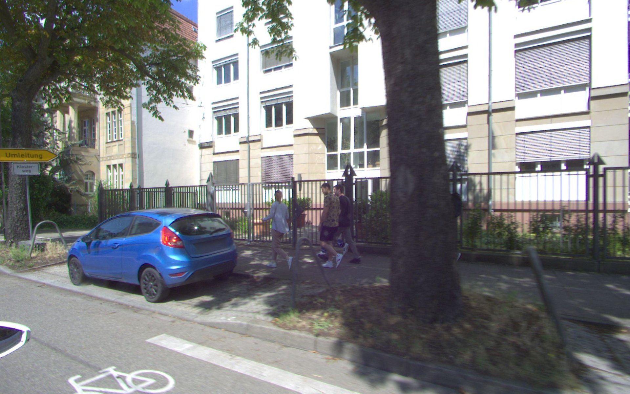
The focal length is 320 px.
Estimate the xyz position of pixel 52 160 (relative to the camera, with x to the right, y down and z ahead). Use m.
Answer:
(-7.95, -1.24, 9.75)

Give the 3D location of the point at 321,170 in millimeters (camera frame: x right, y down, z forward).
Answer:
(300, -1592, 16384)

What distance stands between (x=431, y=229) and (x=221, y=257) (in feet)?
12.4

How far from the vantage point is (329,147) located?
1690 cm

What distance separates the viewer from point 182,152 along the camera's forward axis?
2777cm

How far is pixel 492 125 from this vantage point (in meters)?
12.1

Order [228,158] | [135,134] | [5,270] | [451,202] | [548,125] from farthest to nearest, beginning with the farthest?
[135,134] → [228,158] → [548,125] → [5,270] → [451,202]

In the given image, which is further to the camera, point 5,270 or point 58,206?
point 58,206

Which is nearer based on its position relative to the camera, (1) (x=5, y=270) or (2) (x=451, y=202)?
(2) (x=451, y=202)

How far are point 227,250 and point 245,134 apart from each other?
13433mm

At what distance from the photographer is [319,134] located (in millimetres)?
16401

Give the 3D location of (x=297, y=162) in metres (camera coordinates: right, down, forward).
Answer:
(-0.92, -2.02, 16.63)

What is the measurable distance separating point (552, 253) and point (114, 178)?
2807 cm

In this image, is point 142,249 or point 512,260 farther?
point 512,260

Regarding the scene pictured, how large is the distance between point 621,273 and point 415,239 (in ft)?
17.2

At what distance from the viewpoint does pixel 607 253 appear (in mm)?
6165

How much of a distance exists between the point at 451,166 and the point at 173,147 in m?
27.2

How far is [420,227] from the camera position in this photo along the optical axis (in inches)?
139

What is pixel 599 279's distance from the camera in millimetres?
5735

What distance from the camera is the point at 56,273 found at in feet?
24.6

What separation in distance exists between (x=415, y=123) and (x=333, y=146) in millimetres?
13982

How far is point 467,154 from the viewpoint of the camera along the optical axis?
1276 centimetres

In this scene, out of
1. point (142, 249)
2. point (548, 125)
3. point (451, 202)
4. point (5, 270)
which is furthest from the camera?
point (548, 125)
